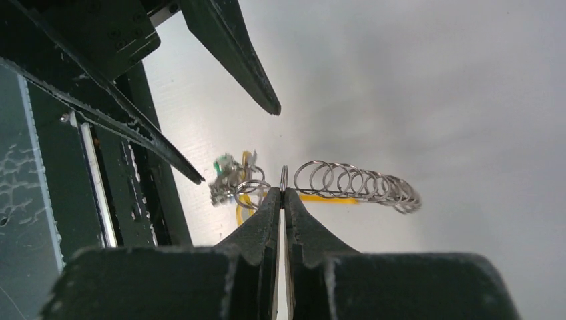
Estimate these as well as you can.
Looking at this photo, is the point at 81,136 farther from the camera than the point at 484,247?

yep

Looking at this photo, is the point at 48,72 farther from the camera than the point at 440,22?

nope

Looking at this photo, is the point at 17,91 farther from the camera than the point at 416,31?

yep

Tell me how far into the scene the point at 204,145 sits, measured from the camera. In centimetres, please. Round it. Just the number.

33

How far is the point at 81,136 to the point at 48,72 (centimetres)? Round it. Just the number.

30

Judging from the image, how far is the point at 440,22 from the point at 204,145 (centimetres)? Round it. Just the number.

30

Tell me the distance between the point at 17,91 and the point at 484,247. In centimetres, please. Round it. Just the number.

59

